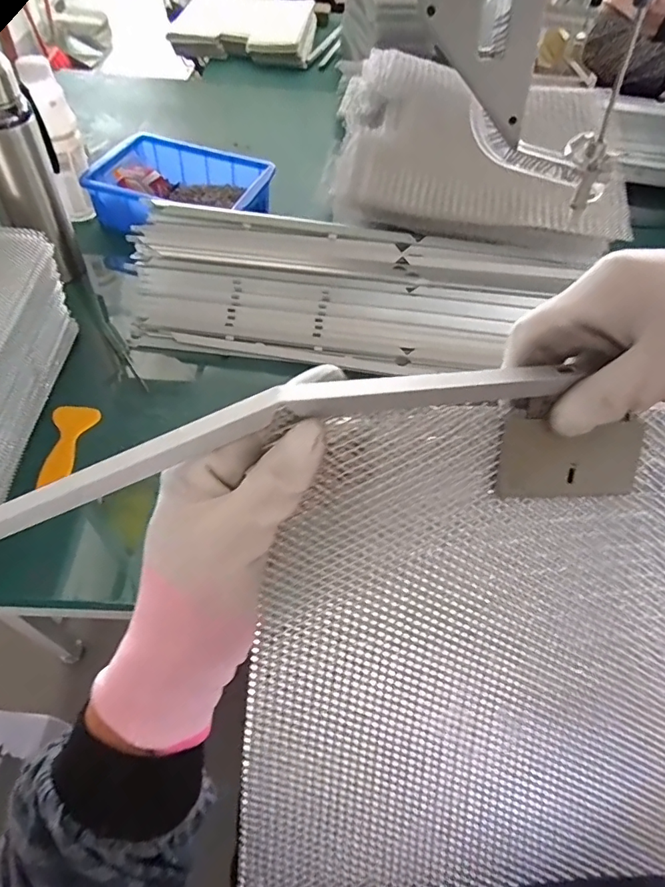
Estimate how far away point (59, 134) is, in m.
0.663
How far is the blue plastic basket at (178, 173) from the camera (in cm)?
74.7
